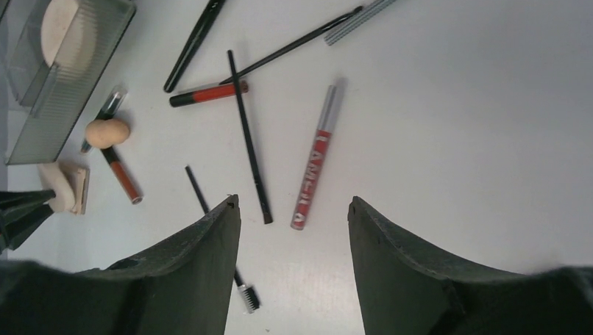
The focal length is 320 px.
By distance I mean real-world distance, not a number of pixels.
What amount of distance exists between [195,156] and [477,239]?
0.944 ft

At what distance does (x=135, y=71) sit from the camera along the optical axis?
1.333 feet

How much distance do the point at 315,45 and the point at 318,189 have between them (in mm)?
132

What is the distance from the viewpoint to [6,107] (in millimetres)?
412

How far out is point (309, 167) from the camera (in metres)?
0.282

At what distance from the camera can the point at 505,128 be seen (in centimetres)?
22.0

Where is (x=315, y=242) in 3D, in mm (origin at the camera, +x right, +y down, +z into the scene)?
(18, 69, 293)

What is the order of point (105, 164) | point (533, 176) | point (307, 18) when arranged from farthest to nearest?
1. point (105, 164)
2. point (307, 18)
3. point (533, 176)

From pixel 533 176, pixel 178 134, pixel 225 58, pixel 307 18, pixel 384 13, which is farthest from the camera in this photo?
pixel 178 134

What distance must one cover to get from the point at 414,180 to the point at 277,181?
0.128m

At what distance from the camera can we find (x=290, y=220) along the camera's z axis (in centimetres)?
30.5

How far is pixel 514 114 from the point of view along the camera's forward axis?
21.7 cm

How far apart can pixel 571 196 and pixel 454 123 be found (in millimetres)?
86

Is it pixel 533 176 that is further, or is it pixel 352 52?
pixel 352 52

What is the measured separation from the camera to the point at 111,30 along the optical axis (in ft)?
1.065

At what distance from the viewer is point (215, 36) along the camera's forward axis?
1.123ft

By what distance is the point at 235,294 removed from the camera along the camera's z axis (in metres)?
0.339

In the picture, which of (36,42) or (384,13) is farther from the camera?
(36,42)

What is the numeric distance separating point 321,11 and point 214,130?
0.536ft

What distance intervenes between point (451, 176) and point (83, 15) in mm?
357

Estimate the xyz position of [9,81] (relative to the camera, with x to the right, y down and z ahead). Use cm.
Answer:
(-35.9, -10.8, 39.5)

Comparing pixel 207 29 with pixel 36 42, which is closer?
pixel 207 29

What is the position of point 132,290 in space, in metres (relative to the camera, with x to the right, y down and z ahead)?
(-0.026, 0.020, 0.051)
